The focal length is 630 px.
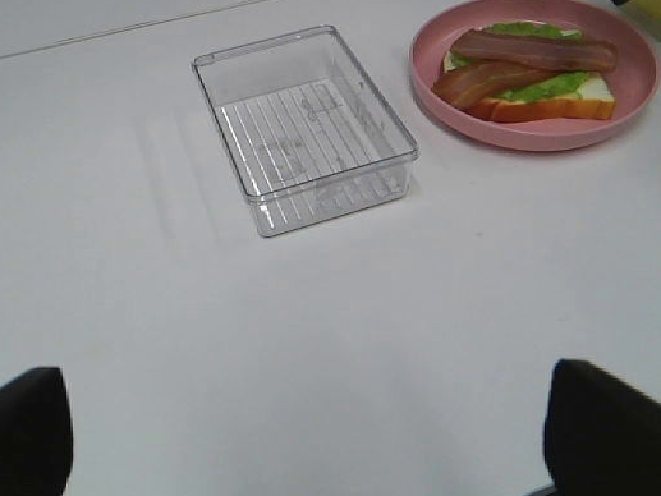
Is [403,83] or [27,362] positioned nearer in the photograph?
[27,362]

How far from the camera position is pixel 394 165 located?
18.11 inches

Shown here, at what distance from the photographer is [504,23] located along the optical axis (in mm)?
630

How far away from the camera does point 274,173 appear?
0.520m

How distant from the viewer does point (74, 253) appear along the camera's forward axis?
46.8cm

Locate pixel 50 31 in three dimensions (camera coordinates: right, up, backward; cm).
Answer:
(-30.0, 23.3, -66.9)

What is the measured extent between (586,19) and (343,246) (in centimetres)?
34.2

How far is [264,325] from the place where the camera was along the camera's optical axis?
424 millimetres

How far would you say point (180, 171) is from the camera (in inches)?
20.61

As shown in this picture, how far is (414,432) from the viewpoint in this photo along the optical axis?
373 mm

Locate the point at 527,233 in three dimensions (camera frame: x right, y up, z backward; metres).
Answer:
(0.144, 0.011, -0.470)

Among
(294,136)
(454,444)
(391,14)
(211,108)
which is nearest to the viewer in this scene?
(454,444)

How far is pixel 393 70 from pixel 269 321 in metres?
0.302

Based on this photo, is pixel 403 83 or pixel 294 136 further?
pixel 403 83

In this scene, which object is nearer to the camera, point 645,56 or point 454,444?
point 454,444

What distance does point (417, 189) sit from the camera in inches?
19.78

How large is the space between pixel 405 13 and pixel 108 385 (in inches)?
19.10

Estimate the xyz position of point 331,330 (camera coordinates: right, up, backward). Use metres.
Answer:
(0.001, -0.055, -0.419)

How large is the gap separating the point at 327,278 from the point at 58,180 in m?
0.248

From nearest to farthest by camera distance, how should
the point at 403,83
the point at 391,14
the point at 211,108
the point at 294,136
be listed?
the point at 211,108, the point at 294,136, the point at 403,83, the point at 391,14

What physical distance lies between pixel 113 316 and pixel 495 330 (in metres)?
0.257

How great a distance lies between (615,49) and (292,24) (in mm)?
312

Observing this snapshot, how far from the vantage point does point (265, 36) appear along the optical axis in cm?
65.2
